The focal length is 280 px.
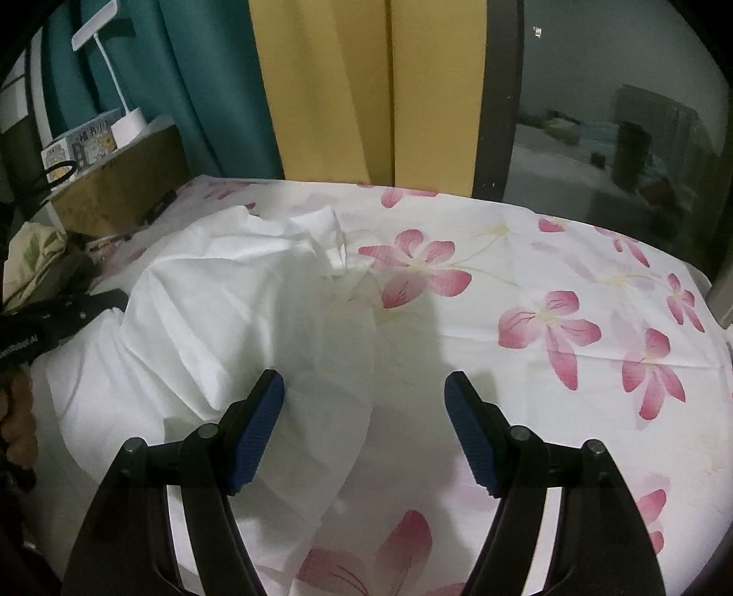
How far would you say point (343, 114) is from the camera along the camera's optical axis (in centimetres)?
26.4

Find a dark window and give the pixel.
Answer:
(619,115)

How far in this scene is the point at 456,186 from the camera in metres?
0.31

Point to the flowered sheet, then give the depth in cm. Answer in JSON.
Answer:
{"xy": [527, 294], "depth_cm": 20.9}

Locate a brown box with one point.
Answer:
(124,184)

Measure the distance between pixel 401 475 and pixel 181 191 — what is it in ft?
1.75

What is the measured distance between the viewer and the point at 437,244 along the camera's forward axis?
25.9 cm

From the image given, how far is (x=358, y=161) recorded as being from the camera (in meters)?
0.32

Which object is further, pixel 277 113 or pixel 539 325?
pixel 277 113

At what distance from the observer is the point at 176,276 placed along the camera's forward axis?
0.418 ft

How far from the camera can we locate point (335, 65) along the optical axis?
211 mm

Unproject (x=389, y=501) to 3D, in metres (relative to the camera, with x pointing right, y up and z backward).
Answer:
(0.013, -0.101, -0.119)

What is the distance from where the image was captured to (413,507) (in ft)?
0.38

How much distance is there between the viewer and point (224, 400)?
0.11m

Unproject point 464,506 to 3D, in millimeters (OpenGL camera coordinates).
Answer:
(52, -105, -112)

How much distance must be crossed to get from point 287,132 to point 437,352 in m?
0.32

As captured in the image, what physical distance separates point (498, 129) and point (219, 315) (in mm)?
386

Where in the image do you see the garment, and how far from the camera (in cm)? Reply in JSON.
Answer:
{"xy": [220, 321], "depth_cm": 12.0}

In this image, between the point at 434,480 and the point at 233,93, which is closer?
the point at 434,480

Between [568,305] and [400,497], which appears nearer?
[400,497]

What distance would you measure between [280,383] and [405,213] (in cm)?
24.6

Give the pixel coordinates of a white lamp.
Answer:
(110,74)
